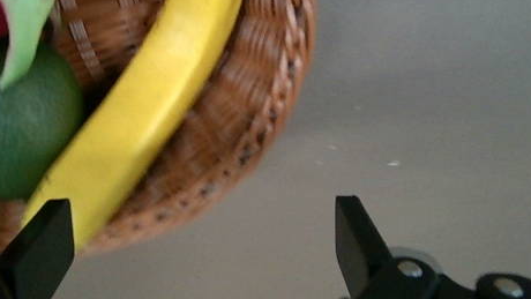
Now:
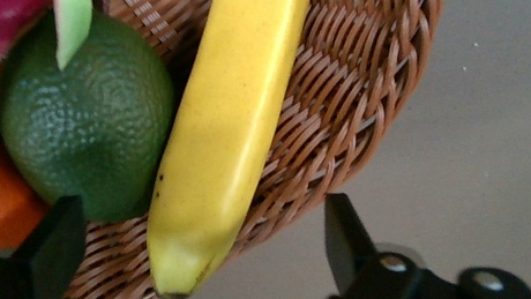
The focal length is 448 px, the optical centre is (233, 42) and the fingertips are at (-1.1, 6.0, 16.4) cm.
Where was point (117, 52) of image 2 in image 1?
[47, 83]
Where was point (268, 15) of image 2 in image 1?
[163, 88]
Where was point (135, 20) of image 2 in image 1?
[75, 51]
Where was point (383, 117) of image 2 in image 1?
[224, 184]
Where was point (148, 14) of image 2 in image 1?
[86, 51]
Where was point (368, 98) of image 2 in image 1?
[216, 168]
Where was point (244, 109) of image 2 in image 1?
[123, 149]
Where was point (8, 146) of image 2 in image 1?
out of view
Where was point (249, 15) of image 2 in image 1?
[151, 83]
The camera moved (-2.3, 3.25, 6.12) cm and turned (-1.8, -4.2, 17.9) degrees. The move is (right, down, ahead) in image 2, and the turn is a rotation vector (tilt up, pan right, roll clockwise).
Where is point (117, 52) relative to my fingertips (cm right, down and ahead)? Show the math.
Match in image 1: (47, 83)
Lens distortion: small
Corrected for the turn = (47, 83) rotated by (1.8, 4.2, -17.9) degrees = (103, 117)
Shift in y = 117 - 52 = 65 px
Pixels from centre = 117 - 42 = 75 px
Depth = (focal length * move down - pixels from centre * move ahead) / shift = (448 * 3.25 - 75 * 6.12) / 65 = (1456 - 459) / 65 = 997 / 65 = 15.3 cm
Right of the camera = (x - centre x) * depth / focal length = (117 - 233) * 15.3 / 448 = -4.0 cm
Down from the camera = (y - centre y) * depth / focal length = (52 - 42) * 15.3 / 448 = 0.3 cm
From the fingertips = (right, down, depth) - fingertips = (-4.0, 0.3, 15.3) - (-1.1, 6.0, 16.4) = (-2.9, -5.7, -1.1) cm
Between the fingers? no
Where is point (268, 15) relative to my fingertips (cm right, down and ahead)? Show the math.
Match in image 1: (163, 88)
Lens distortion: small
Corrected for the turn = (163, 88) rotated by (1.8, 4.2, -17.9) degrees = (211, 88)
Shift in y = 88 - 15 = 73 px
Pixels from centre = 88 - 42 = 46 px
Depth = (focal length * move down - pixels from centre * move ahead) / shift = (448 * 3.25 - 46 * 6.12) / 73 = (1456 - 281.52) / 73 = 1174.48 / 73 = 16.1 cm
Right of the camera = (x - centre x) * depth / focal length = (268 - 233) * 16.1 / 448 = 1.3 cm
Down from the camera = (y - centre y) * depth / focal length = (15 - 42) * 16.1 / 448 = -1.0 cm
From the fingertips = (right, down, depth) - fingertips = (1.3, -1.0, 16.1) - (-1.1, 6.0, 16.4) = (2.4, -7.0, -0.3) cm
Between the fingers? no
